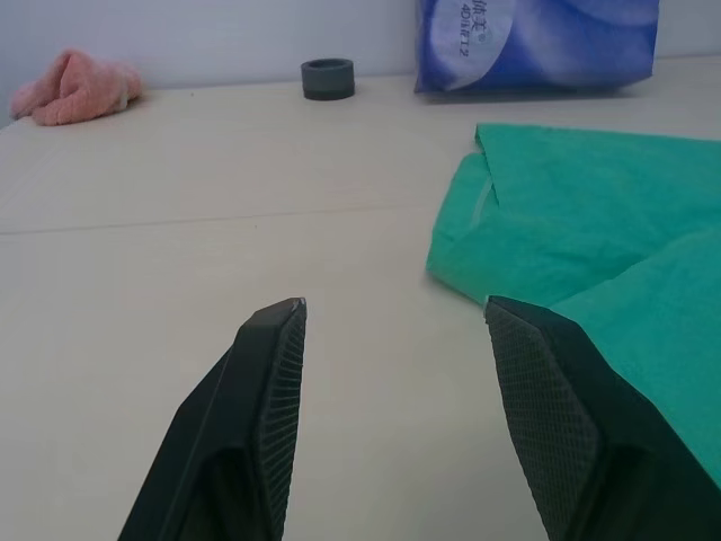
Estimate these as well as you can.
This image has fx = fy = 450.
The real-world distance between the point at (513, 240) and the point at (8, 127) is approximately 563 mm.
The real-world distance between the point at (599, 265) and the point at (693, 264) is approximately 37 mm.
The real-world distance between the point at (587, 307) and the point at (468, 228) is approximately 88 mm.
When the point at (513, 240) and the point at (8, 127) are compared by camera distance, the farther is the point at (8, 127).
By my estimate, the point at (468, 228) is 248 mm from the camera.
Looking through the camera, the point at (693, 264) is about 191 mm away.
The z-distance from the camera to the point at (587, 307) is 175 mm.
